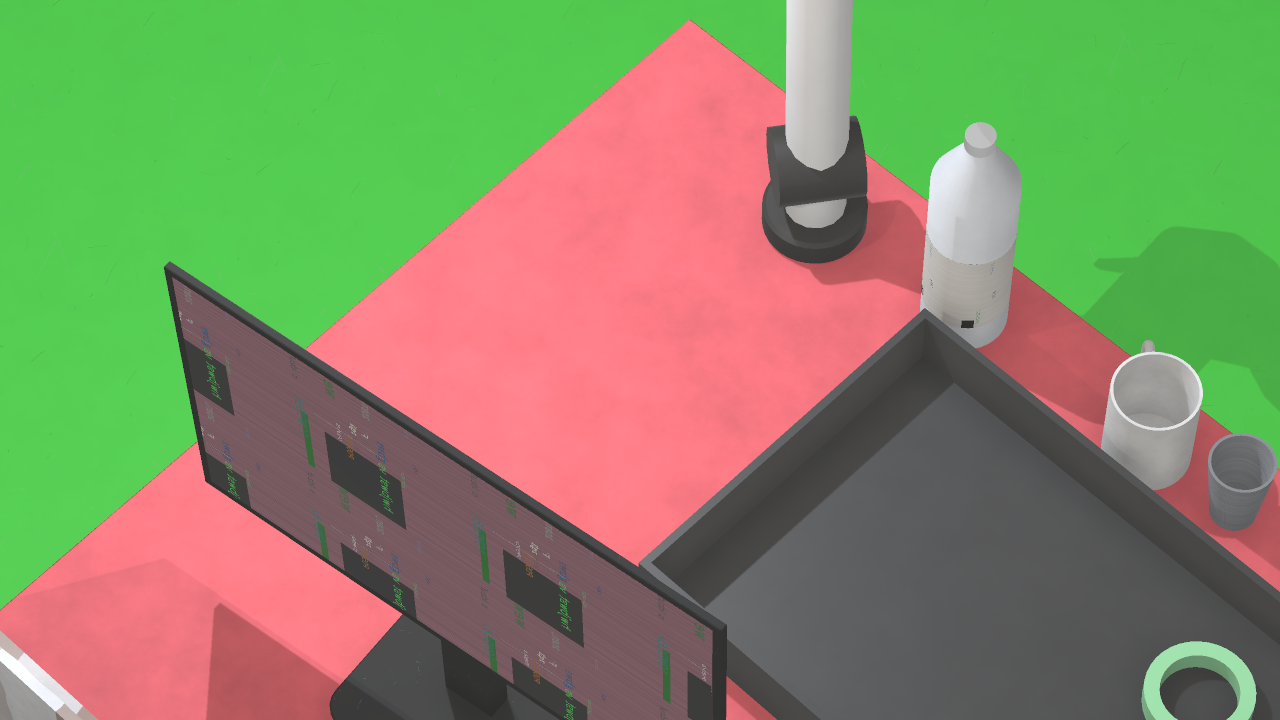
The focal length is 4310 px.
* **direct distance the cup at (1239,479)–pixel (882,536):** 35 centimeters
* **pixel (1188,137) or the cup at (1239,479) in front:** the cup at (1239,479)
* **which nearer the bottle at (972,237) or pixel (348,133):** the bottle at (972,237)
* **depth to pixel (820,242):** 433 centimeters
* **range delta pixel (1045,259) minus the mug at (1153,416):** 112 centimeters
* **direct distance pixel (1188,137)–the mug at (1153,416):** 128 centimeters
